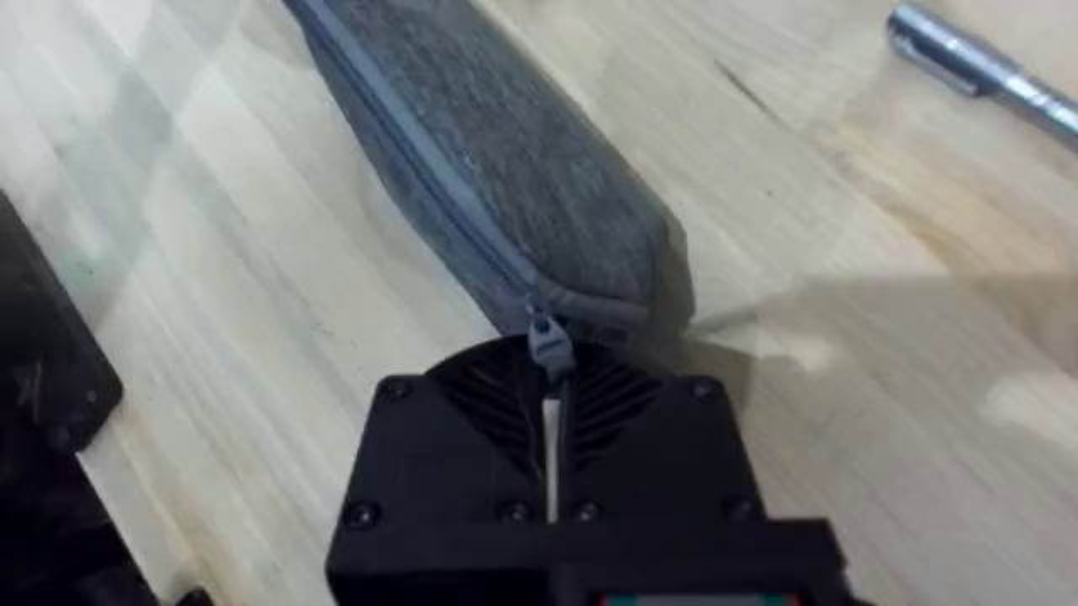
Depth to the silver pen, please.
Estimated at 0.214 meters.
